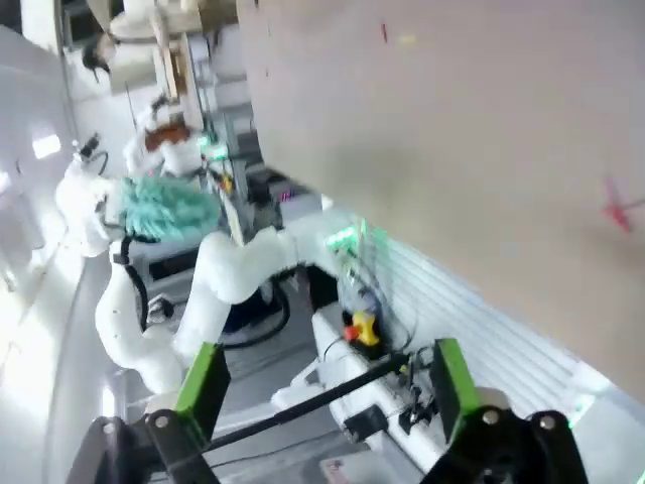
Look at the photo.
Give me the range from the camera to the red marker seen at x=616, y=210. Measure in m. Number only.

0.206

